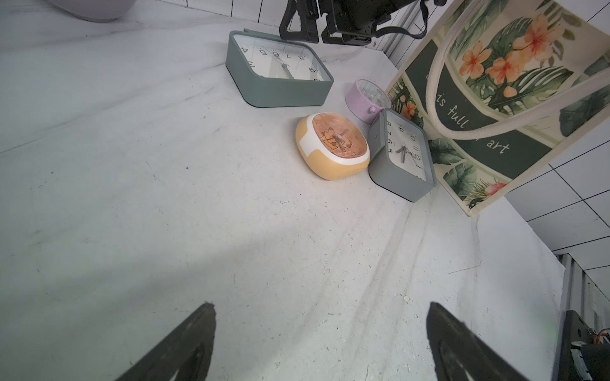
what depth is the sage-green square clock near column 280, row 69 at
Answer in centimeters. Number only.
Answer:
31.6
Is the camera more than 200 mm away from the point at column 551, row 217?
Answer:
yep
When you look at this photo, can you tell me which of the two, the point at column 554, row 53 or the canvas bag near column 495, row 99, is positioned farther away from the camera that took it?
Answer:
canvas bag near column 495, row 99
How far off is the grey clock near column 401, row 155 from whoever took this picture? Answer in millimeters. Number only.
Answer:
328
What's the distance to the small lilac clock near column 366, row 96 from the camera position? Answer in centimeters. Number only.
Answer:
40.5
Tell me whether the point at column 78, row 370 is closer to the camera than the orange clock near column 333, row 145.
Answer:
yep
